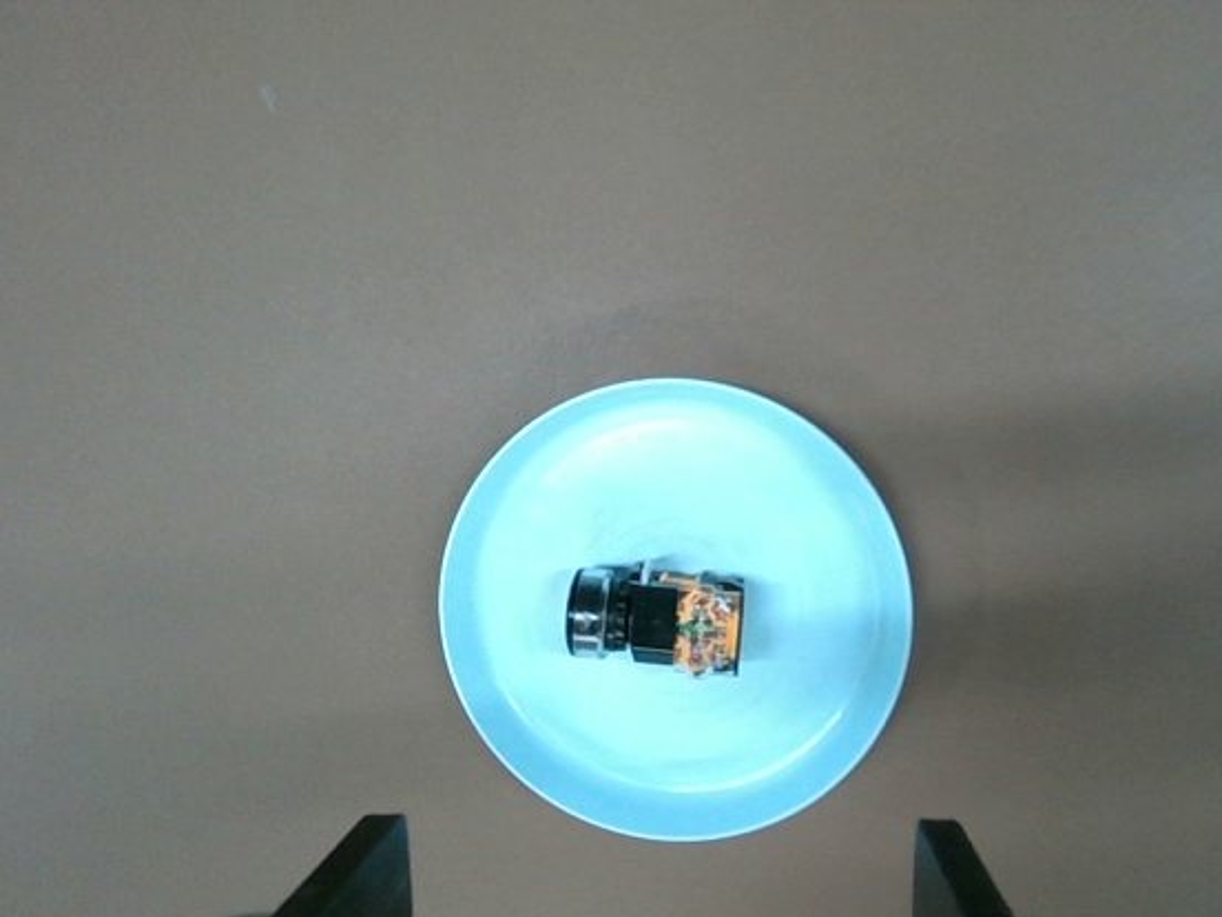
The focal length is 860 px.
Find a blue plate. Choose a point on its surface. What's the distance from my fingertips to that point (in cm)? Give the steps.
Where the fingertips would meet: pixel (661, 865), depth ≈ 16.4 cm
Blue plate: pixel (687, 475), depth ≈ 34.2 cm
Ahead = object depth − fingertip depth = 34.2 − 16.4 = 17.8 cm
Right of the fingertips ≈ -0.1 cm
Down from the fingertips ≈ -8.8 cm
Distance = √(ahead² + right² + down²) = √(17.8² + (-0.1)² + (-8.8)²) = 19.9 cm
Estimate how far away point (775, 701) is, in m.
0.353
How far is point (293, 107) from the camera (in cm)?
33.4
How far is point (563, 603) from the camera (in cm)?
35.4
